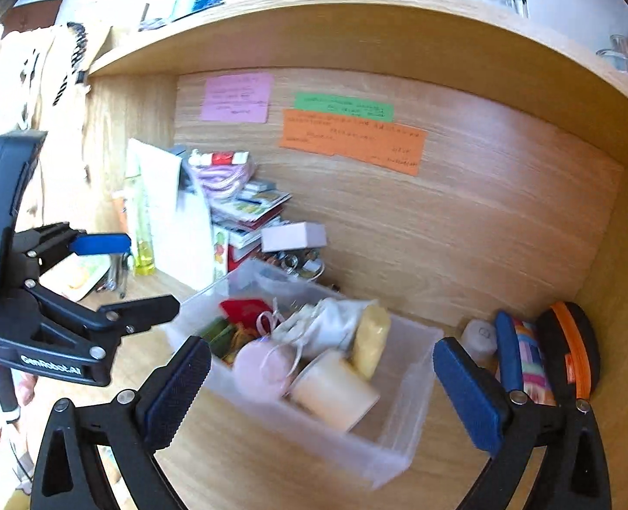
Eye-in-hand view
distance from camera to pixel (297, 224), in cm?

approximately 35.2 centimeters

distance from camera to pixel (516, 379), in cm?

approximately 21.7 centimeters

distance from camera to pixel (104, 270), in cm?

approximately 35.5 centimeters

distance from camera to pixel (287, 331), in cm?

approximately 27.8 centimeters

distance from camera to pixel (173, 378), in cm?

approximately 7.3 centimeters

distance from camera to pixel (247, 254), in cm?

approximately 39.0 centimeters

